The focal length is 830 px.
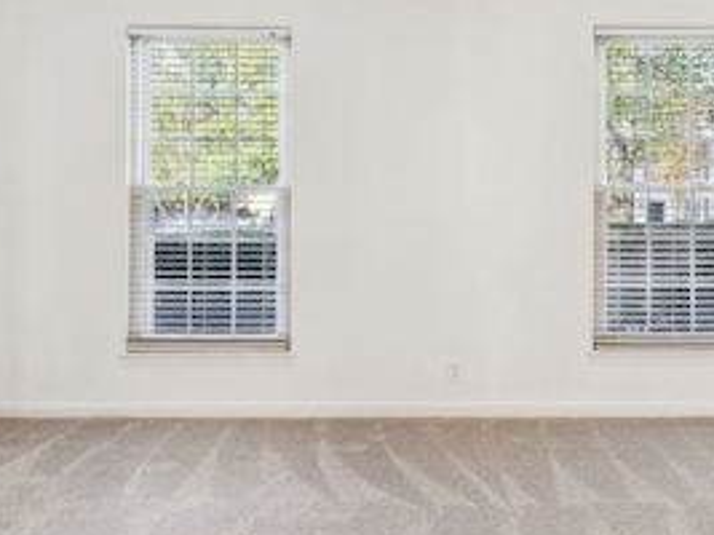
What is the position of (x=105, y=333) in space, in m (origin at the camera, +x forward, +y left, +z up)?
(5.18, 1.48, -0.37)

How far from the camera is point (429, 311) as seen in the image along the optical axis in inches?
197

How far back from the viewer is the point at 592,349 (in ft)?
16.2

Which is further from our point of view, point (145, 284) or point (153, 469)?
point (145, 284)

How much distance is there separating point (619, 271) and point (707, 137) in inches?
38.7

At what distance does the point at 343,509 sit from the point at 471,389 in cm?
162

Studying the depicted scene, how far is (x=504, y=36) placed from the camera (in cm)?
483

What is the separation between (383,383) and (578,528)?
6.29 feet

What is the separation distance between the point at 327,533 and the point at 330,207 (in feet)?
7.07

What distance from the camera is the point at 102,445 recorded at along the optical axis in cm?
461

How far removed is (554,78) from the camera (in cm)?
482

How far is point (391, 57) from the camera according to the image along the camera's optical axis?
4.90 metres

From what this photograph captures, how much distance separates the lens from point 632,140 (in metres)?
4.90

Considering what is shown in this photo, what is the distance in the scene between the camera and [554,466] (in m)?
4.07

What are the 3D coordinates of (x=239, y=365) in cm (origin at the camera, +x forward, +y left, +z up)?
(512, 68, -57)

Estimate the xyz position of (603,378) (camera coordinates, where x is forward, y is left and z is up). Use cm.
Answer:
(495, -149, -66)

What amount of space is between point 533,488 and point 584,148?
2.09 meters

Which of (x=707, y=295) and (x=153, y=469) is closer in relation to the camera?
(x=153, y=469)

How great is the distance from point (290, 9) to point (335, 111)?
2.19 ft

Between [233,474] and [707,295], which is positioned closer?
[233,474]

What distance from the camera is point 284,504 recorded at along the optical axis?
145 inches
